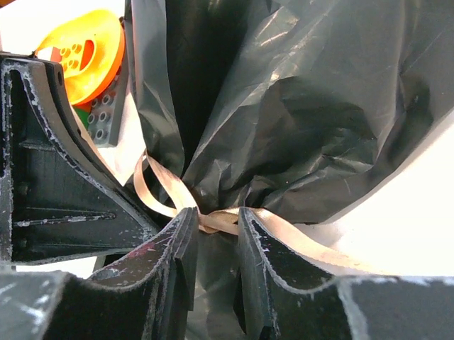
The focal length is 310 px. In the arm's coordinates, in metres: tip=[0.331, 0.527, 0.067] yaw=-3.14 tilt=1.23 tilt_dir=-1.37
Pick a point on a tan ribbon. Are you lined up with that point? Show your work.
Tan ribbon: at (216, 222)
Going straight down, the gripper lands at: (220, 215)
Offset right in the image ≈ -0.003 m
Offset up in the image ≈ -0.003 m
Image right, in the arm's axes = (cos(yaw), sin(yaw)) = (cos(-3.14), sin(-3.14)) = (-1.000, -0.002)
Image up, in the arm's axes = (-sin(yaw), cos(yaw)) = (0.002, -1.000)
Move = offset right × image right + offset up × image up = -0.003 × (-1.000, -0.002) + (-0.003) × (0.002, -1.000) = (0.003, 0.003) m
New position = tip + move = (0.331, 0.527) + (0.003, 0.003) = (0.334, 0.530) m
Distance to move = √(0.003² + 0.003²) = 0.004 m
Lined up (within 0.02 m)? 0.004 < 0.02, so yes
